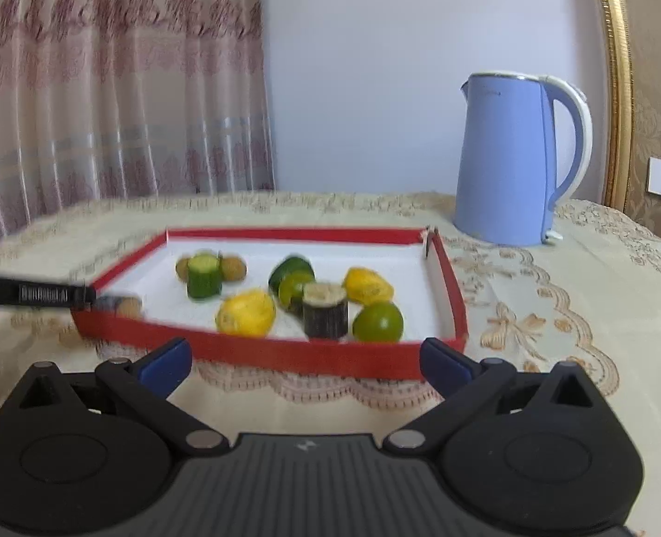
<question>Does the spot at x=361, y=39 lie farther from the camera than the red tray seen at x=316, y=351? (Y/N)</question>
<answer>Y</answer>
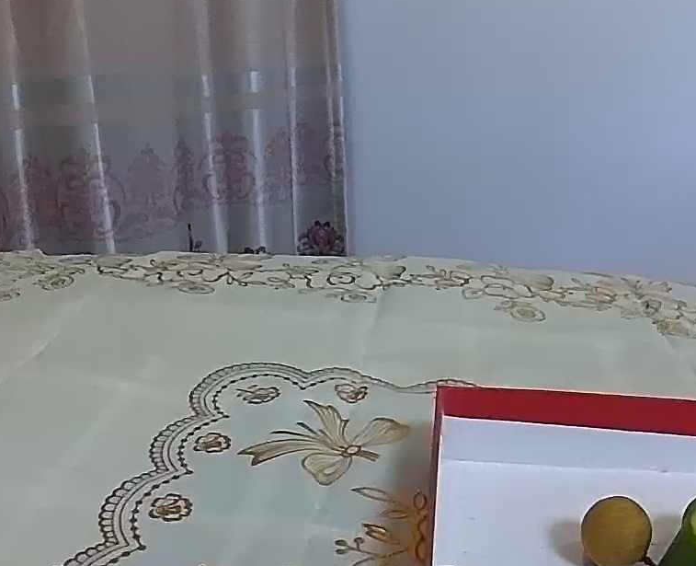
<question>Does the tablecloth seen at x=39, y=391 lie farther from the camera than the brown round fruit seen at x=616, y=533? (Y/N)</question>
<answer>Y</answer>
